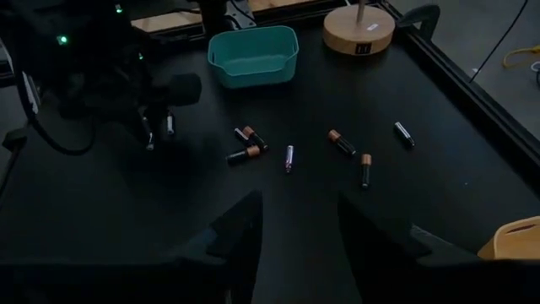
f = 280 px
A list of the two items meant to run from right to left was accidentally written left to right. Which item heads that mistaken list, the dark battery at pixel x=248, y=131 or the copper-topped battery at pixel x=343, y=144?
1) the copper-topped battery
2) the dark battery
2
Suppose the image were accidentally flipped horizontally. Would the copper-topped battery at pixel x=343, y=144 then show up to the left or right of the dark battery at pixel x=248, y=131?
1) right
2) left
2
